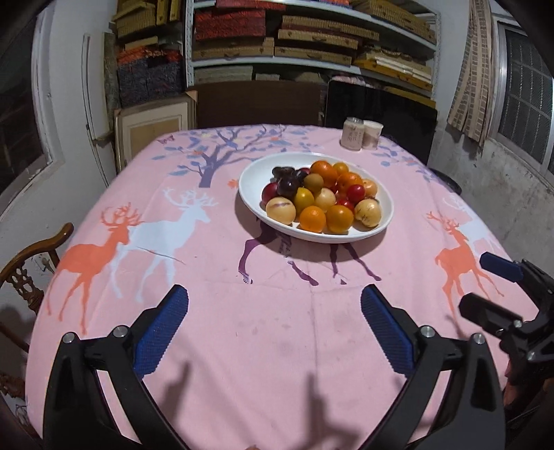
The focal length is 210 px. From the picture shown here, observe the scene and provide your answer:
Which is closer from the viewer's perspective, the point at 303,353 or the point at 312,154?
the point at 303,353

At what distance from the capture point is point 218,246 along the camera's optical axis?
271 mm

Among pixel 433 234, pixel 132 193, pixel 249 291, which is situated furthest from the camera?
pixel 132 193

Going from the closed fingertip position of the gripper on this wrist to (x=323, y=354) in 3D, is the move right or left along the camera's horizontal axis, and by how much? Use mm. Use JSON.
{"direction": "right", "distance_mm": 47}

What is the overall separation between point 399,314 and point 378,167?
515 mm

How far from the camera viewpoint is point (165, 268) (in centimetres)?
23.6

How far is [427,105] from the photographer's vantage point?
3.806 feet

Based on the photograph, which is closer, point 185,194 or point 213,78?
point 185,194

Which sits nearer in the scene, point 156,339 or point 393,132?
point 156,339

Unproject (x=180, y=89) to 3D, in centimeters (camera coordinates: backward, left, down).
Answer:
(-116.4, 66.2, -97.8)

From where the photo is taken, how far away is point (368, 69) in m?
1.057

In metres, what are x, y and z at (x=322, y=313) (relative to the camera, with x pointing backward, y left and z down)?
(-0.208, -0.051, 0.089)

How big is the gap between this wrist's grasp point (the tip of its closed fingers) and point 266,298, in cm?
9.9

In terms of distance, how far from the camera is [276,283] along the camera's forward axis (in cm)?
23.5

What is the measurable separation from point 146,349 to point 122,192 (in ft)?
1.323

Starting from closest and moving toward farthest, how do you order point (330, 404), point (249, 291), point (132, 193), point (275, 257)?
point (330, 404) → point (249, 291) → point (275, 257) → point (132, 193)

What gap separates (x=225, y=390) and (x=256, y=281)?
12.5cm

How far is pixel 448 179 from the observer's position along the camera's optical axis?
1.211 meters

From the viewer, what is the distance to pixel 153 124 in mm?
1150

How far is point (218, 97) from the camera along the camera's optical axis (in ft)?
3.849

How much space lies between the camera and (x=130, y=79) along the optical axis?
101.9 cm

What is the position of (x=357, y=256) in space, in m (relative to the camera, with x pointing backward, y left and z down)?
(-0.270, -0.112, 0.038)

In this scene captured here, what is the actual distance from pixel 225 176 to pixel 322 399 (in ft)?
1.300

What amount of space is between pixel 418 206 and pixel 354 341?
322mm

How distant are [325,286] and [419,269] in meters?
0.146

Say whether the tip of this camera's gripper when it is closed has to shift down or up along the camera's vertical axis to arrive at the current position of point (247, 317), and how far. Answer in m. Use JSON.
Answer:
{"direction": "down", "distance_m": 0.056}

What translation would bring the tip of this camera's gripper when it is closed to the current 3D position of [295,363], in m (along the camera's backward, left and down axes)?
(-0.036, -0.020, 0.089)
